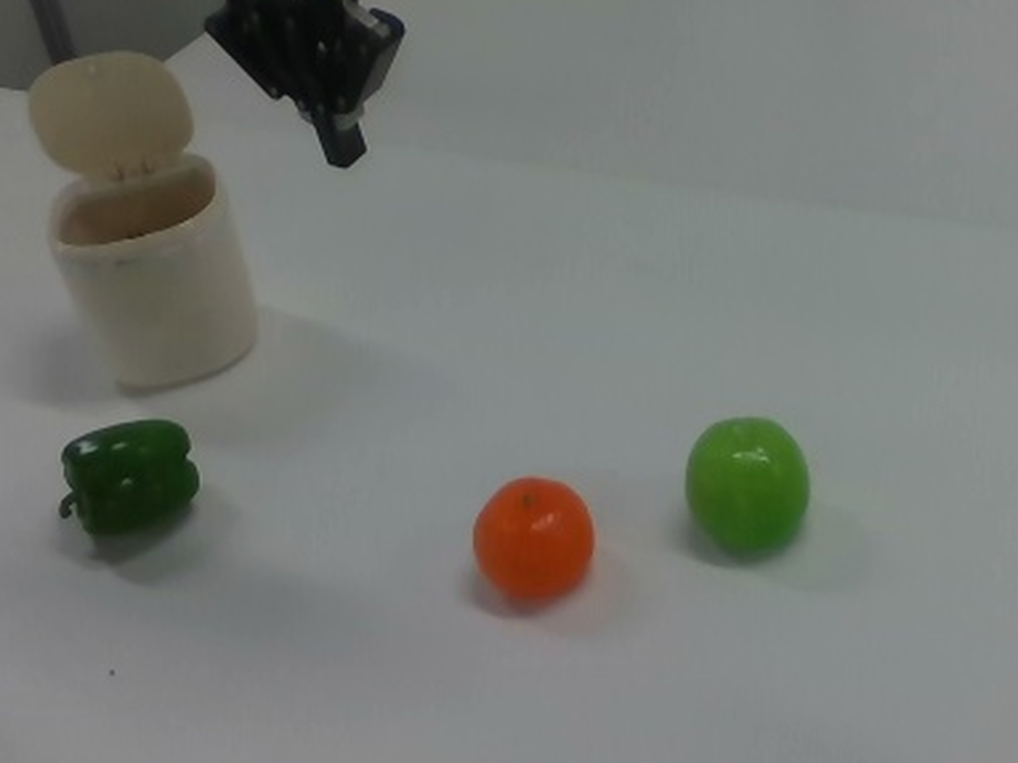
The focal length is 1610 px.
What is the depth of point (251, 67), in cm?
90.6
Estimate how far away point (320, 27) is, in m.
0.86
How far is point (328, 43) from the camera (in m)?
0.86
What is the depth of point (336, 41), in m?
0.86
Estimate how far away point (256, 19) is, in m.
0.87
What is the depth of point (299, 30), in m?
0.85
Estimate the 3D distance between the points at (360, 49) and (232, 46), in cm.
9.7
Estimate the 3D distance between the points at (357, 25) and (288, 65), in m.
0.06
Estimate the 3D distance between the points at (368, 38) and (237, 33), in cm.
9.9
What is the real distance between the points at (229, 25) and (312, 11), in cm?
7.4
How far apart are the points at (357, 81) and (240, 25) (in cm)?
8.7
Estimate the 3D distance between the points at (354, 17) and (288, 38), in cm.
4.3
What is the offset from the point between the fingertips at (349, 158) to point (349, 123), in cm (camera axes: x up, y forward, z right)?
1.8, -2.4, 0.4
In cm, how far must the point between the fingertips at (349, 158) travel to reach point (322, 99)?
5.1
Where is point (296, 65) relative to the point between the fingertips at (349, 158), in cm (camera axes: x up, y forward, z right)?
4.9, -4.2, -2.3
